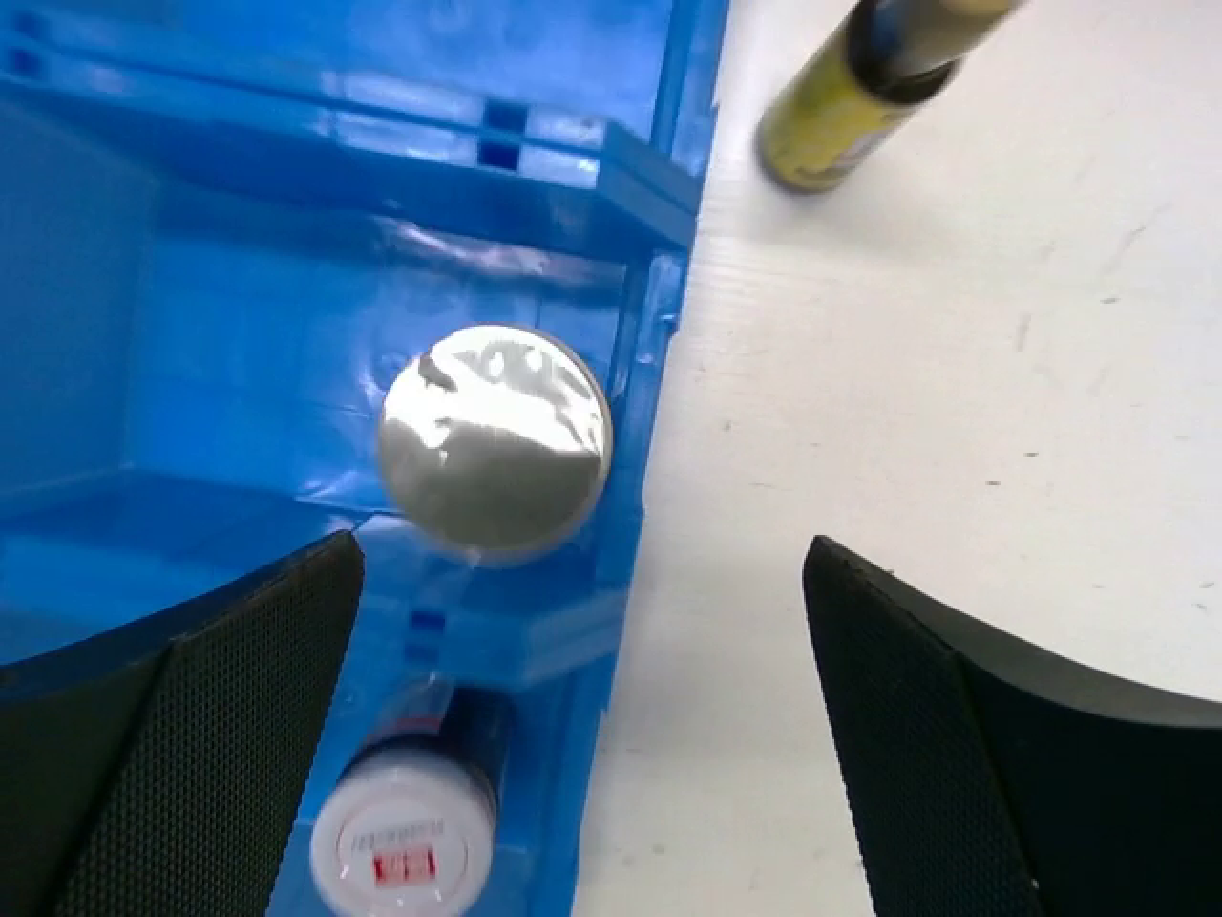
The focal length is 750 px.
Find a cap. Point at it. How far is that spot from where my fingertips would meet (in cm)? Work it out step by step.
Where the fingertips would meet: at (579, 553), depth ≈ 14.9 cm
Cap: at (405, 830), depth ≈ 25.0 cm
Forward = object depth − fingertip depth = 25.0 − 14.9 = 10.1 cm
Right of the fingertips ≈ -6.3 cm
Down from the fingertips ≈ 10.5 cm
Distance = √(forward² + right² + down²) = √(10.1² + (-6.3)² + 10.5²) = 15.9 cm
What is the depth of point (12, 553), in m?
0.22
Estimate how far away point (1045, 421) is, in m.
0.34
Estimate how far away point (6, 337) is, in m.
0.25
